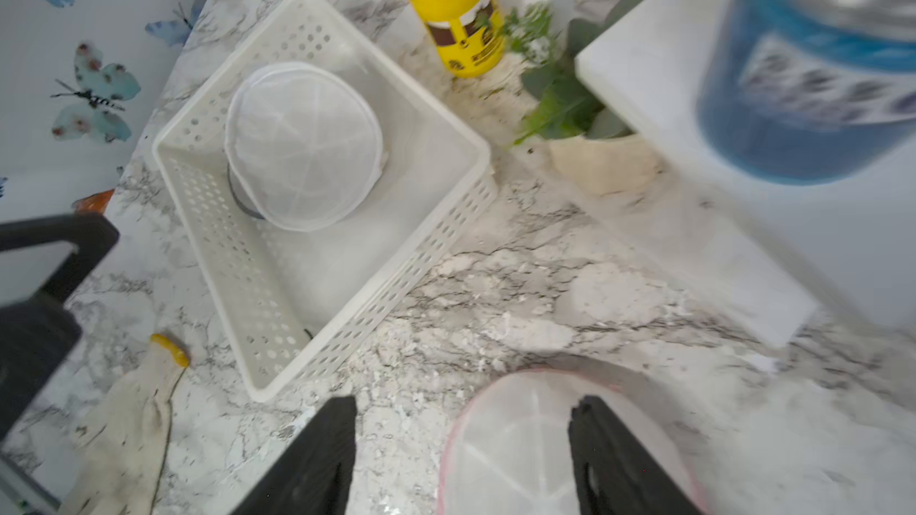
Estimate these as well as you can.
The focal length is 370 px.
Question for the scene: gripper goes 10 centimetres ahead in its facing direction — is the bag at 529,461 still beyond it? -> No.
In the picture from the camera on the wrist, what's the up/down difference between the bag at 529,461 and the gripper's direction line? -> Down: 12.4 centimetres.
Can you confirm the bag at 529,461 lies to the right of the end effector? -> Yes.
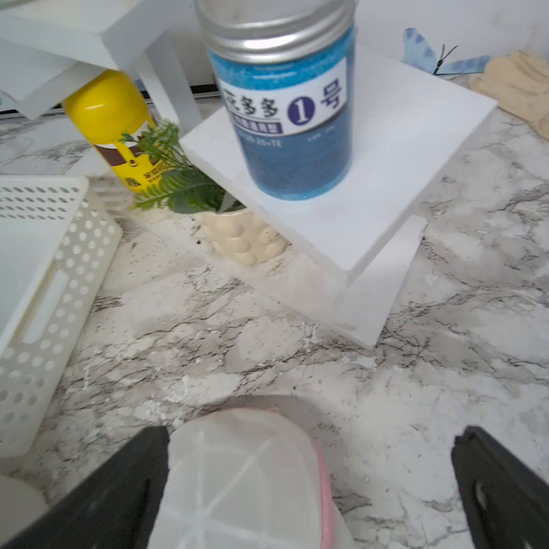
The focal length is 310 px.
Question for the scene: gripper goes 5.3 centimetres ahead in its facing direction — is the blue jar at 284,118 still beyond it? -> Yes.
In the picture from the camera on the wrist, what's the up/down difference between the blue jar at 284,118 and the gripper's direction line? -> Up: 8.4 centimetres.
Can you confirm the pink-rimmed bag at 242,485 lies to the right of the end effector? -> No.
